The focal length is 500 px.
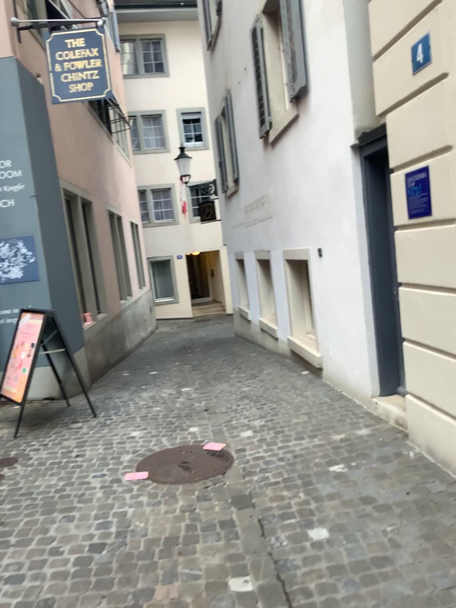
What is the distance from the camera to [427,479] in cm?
289

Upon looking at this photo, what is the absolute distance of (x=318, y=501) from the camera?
285cm

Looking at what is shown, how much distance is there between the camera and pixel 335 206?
14.1 feet

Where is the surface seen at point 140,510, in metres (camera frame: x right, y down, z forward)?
(-0.51, 1.26, 2.95)

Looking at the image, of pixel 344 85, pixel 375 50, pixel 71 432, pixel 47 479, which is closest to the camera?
pixel 375 50

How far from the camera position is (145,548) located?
2.55 m

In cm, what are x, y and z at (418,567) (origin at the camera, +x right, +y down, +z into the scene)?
(84, 119, 219)

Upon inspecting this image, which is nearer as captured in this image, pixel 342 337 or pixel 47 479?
pixel 47 479

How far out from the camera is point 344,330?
4.52 meters

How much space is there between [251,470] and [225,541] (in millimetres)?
832

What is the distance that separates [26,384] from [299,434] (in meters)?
2.63

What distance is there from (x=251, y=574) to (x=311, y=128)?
12.3ft

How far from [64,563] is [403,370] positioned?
230 centimetres

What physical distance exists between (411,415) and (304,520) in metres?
1.11

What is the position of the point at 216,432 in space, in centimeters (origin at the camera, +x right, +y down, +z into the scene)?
(-9, 114, 419)

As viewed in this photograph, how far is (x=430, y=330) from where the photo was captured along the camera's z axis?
2951 mm

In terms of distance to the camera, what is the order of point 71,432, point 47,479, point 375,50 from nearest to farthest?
point 375,50
point 47,479
point 71,432

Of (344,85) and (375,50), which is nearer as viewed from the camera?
(375,50)

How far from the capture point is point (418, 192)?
2.85 m

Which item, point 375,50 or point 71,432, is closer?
point 375,50

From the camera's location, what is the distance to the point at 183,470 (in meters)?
3.48

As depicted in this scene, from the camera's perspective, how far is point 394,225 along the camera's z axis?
3.12 meters

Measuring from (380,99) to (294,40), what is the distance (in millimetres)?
2113
